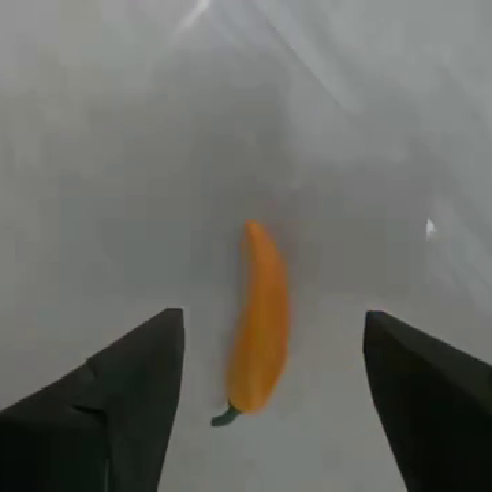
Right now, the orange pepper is 18 millimetres from the gripper tips.
